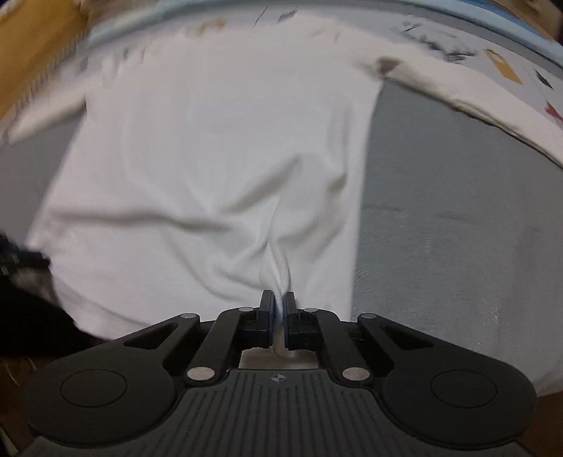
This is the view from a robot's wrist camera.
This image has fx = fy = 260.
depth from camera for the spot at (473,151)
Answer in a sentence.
The spot at (473,151) is at a depth of 23.3 centimetres.

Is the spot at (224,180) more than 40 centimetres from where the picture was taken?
Nope

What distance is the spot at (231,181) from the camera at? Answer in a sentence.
Measured from the camera, the spot at (231,181) is 24.8 centimetres away.

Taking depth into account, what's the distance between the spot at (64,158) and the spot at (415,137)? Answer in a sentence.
distance from the spot at (64,158) to the spot at (415,137) is roughly 52.0 centimetres

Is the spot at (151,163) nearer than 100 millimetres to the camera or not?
Nope

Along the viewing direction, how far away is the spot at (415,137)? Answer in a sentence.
Looking through the camera, the spot at (415,137) is about 24.8 centimetres away.

